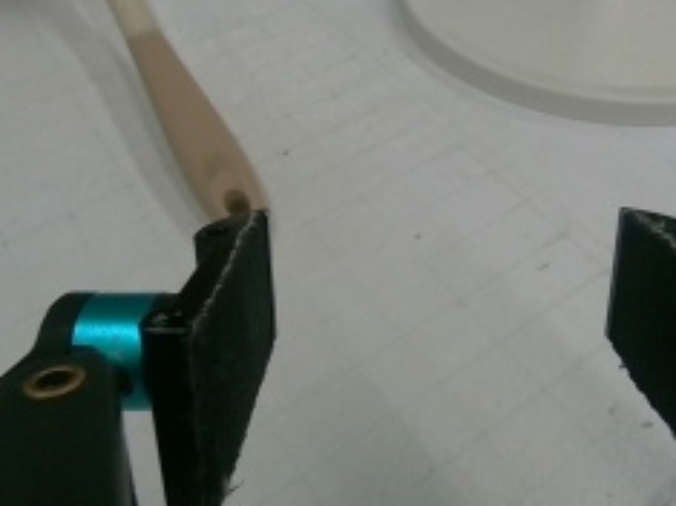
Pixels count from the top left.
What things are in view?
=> Wooden handle, pale round object, black gripper fingers, white surface.
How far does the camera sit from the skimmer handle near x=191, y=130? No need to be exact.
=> Approx. 10 in
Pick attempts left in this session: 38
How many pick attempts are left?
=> 38 pick attempts.
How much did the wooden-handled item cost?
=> Can't tell from the photo.
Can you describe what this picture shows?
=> Two dark gripper fingers are open above a white surface, with a wooden handle at the upper left and a pale round object at the upper right.
